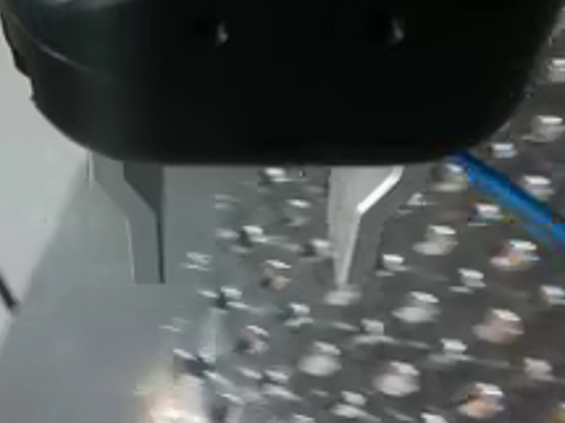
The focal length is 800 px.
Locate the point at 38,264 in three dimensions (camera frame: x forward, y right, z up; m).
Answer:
(0.237, -0.074, -0.016)

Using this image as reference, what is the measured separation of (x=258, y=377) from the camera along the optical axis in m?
0.212

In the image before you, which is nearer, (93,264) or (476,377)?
(476,377)

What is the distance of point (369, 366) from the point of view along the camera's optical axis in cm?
20.9

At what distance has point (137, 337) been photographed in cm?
22.2

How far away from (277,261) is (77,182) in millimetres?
72

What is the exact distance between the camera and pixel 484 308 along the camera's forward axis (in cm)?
21.3

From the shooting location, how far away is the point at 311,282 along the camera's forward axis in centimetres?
22.2

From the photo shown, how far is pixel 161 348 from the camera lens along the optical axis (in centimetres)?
21.9

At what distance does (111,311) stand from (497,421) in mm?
107

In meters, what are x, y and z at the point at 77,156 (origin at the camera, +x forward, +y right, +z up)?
(0.258, -0.067, 0.018)

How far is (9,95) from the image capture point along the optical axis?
0.276m

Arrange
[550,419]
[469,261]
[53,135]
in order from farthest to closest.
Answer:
1. [53,135]
2. [469,261]
3. [550,419]

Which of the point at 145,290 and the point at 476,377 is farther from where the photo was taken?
the point at 145,290

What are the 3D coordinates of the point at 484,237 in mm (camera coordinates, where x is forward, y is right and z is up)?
(222, 54, -7)

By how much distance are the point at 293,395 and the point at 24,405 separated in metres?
0.075

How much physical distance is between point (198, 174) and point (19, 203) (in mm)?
61

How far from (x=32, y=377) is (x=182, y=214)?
0.211 feet

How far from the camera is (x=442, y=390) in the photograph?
0.205 metres

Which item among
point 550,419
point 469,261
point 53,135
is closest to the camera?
point 550,419

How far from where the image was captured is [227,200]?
0.238 meters

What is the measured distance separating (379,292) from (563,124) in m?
0.071

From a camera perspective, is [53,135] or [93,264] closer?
[93,264]
